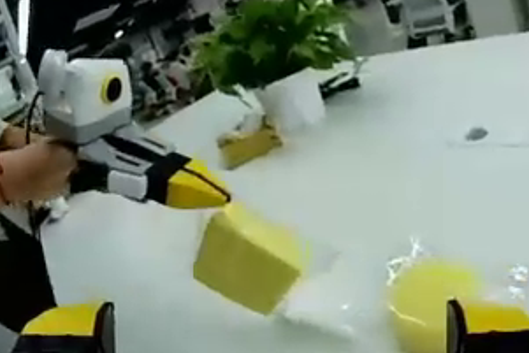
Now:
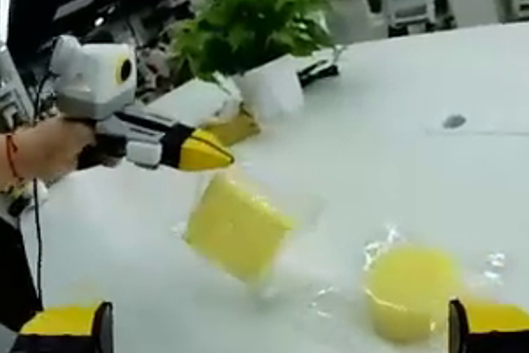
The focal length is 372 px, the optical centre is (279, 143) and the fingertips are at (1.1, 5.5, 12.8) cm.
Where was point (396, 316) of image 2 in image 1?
[420, 332]
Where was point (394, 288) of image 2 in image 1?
[416, 303]
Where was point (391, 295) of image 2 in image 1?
[413, 310]
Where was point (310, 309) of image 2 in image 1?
[327, 326]
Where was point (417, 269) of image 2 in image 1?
[440, 283]
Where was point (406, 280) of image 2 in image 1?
[429, 294]
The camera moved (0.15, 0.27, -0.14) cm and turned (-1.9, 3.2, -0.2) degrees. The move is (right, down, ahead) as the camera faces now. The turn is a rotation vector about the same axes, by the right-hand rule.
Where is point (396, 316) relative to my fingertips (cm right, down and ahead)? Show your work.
Match in image 1: (420, 332)
Lens distortion: too large to triangulate
Depth ≈ 24.6 cm
Right of the camera ≈ 8.7 cm
Down from the camera ≈ 13.0 cm
From the fingertips = (right, down, depth) - fingertips = (8.7, 13.0, 24.6) - (1.1, 5.5, 12.8) = (7.6, 7.5, 11.8) cm
If I closed now, would that point be between the fingertips? no
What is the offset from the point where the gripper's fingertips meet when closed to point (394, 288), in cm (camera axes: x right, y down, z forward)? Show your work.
Match in image 1: (416, 303)
Lens distortion: too large to triangulate
Depth ≈ 25.9 cm
Right of the camera ≈ 8.8 cm
Down from the camera ≈ 11.1 cm
From the fingertips = (right, down, depth) - fingertips = (8.8, 11.1, 25.9) - (1.1, 5.5, 12.8) = (7.7, 5.6, 13.1) cm
If I closed now, would that point be between the fingertips? no
